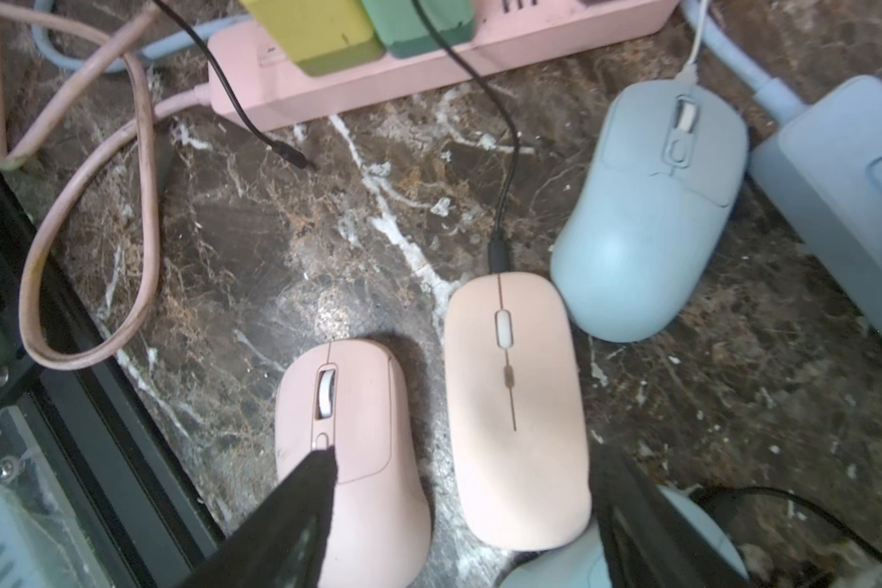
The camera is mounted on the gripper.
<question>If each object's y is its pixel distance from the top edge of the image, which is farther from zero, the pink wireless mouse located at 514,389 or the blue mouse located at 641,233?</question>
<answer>The pink wireless mouse.</answer>
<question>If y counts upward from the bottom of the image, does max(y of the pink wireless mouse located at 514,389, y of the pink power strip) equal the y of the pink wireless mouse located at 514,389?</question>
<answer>No.</answer>
